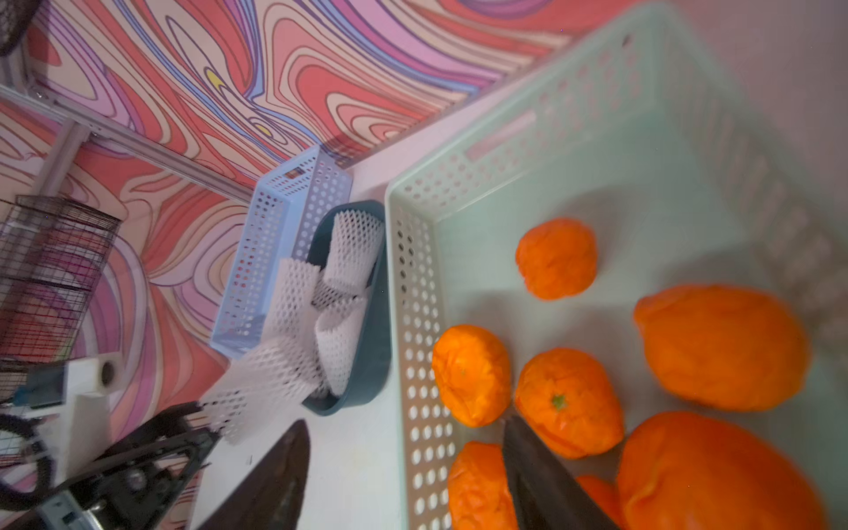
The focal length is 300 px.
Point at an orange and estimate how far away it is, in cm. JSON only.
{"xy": [472, 372], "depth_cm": 24.2}
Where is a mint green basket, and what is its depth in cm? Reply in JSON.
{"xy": [631, 144], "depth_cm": 25.7}
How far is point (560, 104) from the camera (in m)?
0.261
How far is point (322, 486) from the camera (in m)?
0.386
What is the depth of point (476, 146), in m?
0.295
